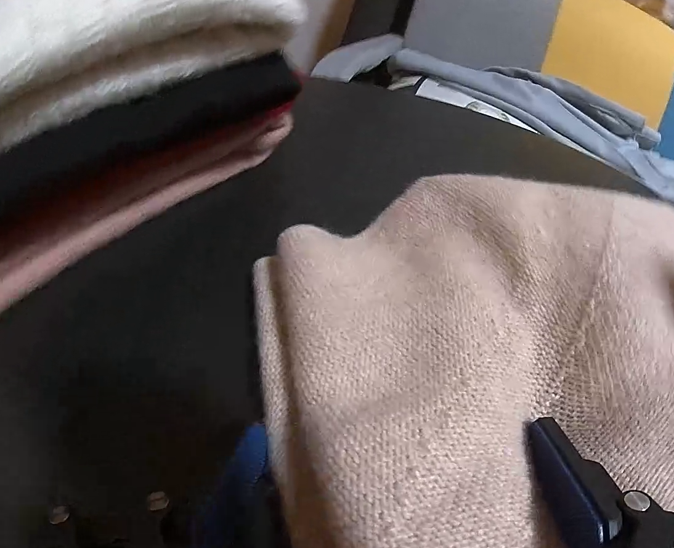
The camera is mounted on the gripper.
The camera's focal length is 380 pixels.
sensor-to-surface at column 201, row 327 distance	0.152 m
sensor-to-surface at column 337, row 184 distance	0.240 m
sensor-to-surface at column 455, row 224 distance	0.141 m
